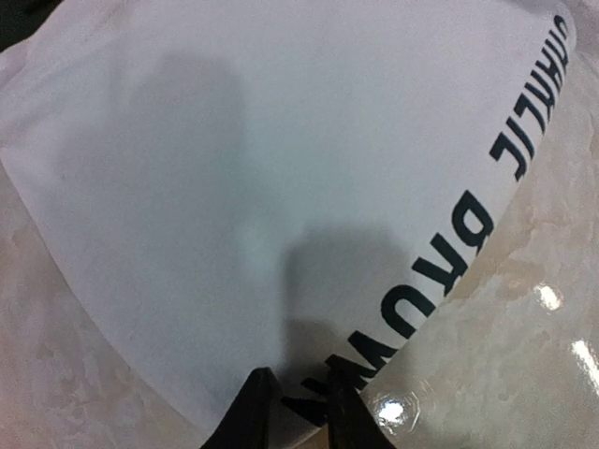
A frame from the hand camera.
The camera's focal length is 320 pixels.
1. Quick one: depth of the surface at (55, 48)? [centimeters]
10.9 cm
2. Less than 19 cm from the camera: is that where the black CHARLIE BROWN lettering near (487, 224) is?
Yep
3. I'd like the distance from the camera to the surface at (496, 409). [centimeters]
9.8 cm
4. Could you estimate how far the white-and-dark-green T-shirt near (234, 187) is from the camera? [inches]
4.0 in
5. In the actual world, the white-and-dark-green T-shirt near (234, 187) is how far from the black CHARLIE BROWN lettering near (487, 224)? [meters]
0.088 m
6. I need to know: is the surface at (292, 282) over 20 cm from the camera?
Nope
